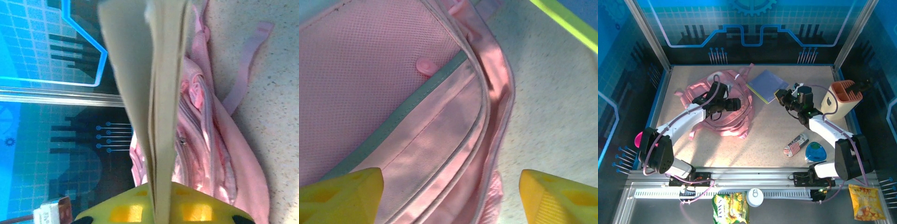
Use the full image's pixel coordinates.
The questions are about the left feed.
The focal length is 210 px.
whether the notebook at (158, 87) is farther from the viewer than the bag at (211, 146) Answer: no
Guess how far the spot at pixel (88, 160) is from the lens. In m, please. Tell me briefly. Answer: Relative to the camera, the spot at pixel (88, 160) sits at a depth of 0.793 m.
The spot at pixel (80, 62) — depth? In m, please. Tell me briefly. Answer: In this image, the depth of the spot at pixel (80, 62) is roughly 0.676 m.
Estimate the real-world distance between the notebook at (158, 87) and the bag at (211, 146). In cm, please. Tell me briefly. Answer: The notebook at (158, 87) and the bag at (211, 146) are 22.0 cm apart.
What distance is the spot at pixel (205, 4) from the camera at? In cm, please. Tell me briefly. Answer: The camera sees the spot at pixel (205, 4) at a depth of 39.9 cm.
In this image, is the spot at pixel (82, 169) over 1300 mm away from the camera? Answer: no
